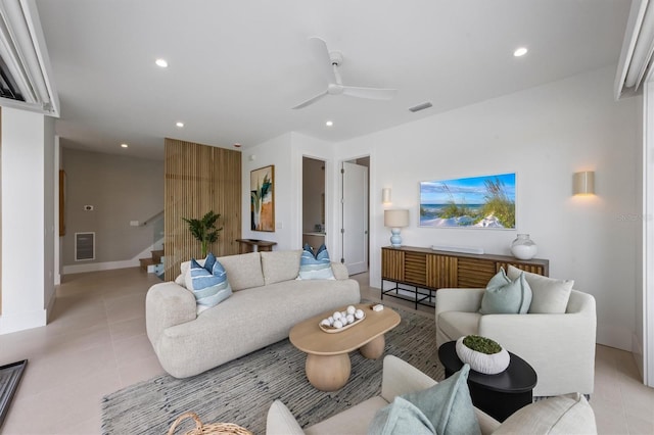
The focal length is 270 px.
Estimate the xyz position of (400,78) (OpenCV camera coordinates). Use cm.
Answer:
(81, -155, 295)

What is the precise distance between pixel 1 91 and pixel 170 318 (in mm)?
2809

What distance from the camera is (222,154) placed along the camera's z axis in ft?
19.9

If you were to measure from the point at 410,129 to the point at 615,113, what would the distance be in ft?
7.62

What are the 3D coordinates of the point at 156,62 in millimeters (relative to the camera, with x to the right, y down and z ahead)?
(-1716, -1561, 2678)

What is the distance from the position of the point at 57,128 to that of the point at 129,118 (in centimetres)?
169

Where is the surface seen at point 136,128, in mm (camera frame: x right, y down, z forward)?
(-3359, -1576, 4680)

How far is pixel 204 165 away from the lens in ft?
19.0

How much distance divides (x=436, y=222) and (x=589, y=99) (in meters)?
2.11

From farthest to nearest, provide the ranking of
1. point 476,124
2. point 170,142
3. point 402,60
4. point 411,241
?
1. point 170,142
2. point 411,241
3. point 476,124
4. point 402,60

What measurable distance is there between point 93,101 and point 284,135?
2.75 meters

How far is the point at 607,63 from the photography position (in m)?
2.67

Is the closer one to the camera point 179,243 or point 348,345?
point 348,345

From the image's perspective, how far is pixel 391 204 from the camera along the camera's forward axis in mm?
4613

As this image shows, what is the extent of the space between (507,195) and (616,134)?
1.09 m

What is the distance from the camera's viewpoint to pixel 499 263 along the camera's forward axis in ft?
9.95

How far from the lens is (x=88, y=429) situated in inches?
65.7

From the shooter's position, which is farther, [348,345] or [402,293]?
[402,293]

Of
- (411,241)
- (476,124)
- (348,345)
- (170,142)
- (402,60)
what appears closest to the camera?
(348,345)

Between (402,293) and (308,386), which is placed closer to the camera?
(308,386)

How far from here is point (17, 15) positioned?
160cm

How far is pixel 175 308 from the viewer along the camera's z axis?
2201mm

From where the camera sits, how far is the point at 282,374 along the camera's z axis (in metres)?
2.26
